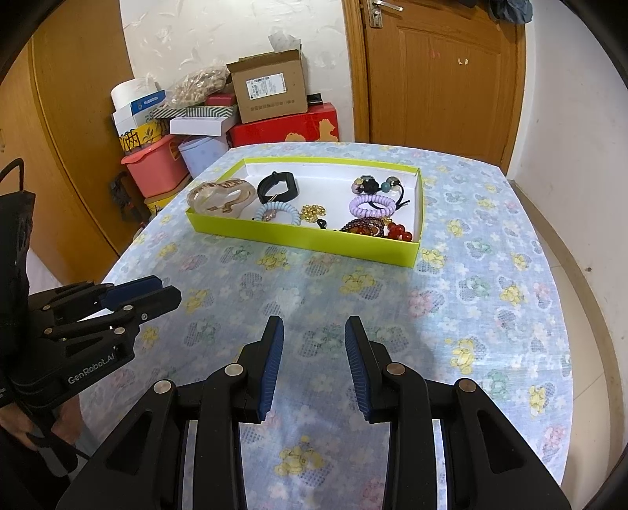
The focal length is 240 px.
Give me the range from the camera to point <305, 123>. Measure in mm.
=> roughly 765 mm
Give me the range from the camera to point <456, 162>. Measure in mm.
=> roughly 354 mm
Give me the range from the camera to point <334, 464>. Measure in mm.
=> roughly 117 mm
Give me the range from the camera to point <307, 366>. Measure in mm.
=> roughly 169 mm
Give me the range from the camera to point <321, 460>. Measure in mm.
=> roughly 120 mm
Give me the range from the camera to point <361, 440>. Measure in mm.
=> roughly 127 mm
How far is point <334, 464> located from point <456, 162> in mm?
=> roughly 465 mm
